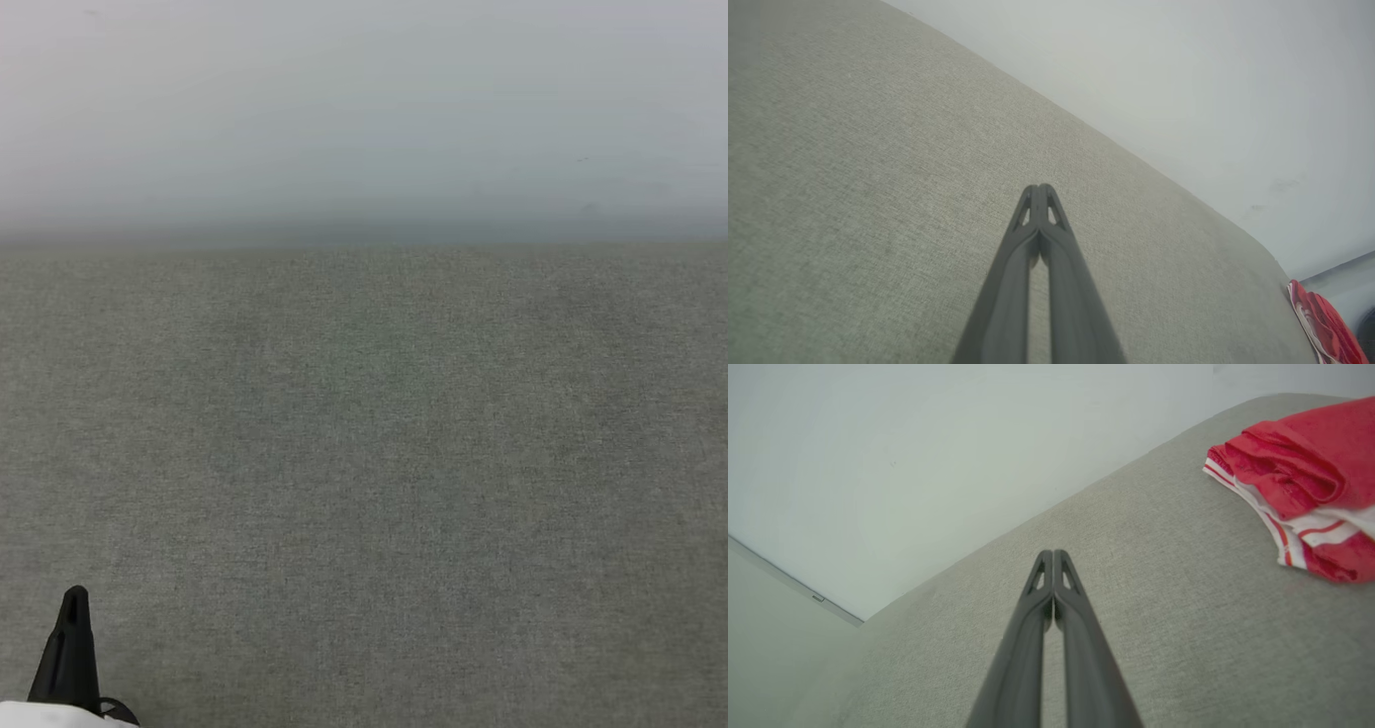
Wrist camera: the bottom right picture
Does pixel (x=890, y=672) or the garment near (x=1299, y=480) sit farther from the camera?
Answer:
Pixel (x=890, y=672).
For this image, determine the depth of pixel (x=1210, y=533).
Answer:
Roughly 22.1 centimeters.
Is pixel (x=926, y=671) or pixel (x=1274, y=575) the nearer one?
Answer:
Pixel (x=1274, y=575).
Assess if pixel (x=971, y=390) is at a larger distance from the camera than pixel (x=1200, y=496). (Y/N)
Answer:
Y.
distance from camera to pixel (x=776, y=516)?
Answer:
Roughly 72.9 centimeters.
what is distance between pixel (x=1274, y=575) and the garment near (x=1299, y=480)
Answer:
Roughly 7.1 centimeters.
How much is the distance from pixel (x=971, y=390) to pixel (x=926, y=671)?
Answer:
Roughly 54.6 centimeters.
